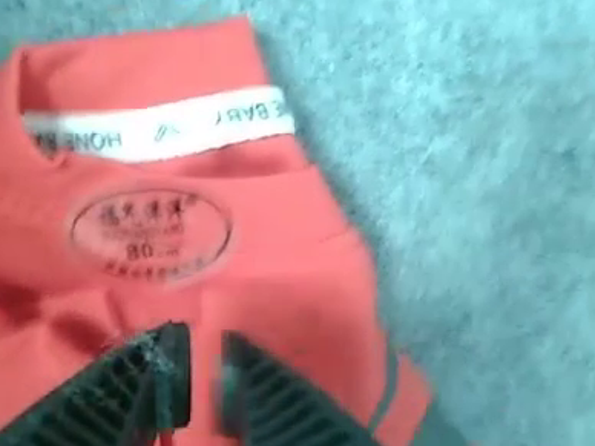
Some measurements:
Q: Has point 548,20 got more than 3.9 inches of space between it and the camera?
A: Yes.
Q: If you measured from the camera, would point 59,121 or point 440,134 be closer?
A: Pretty sure it's point 59,121.
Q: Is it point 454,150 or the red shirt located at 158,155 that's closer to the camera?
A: The red shirt located at 158,155 is closer to the camera.
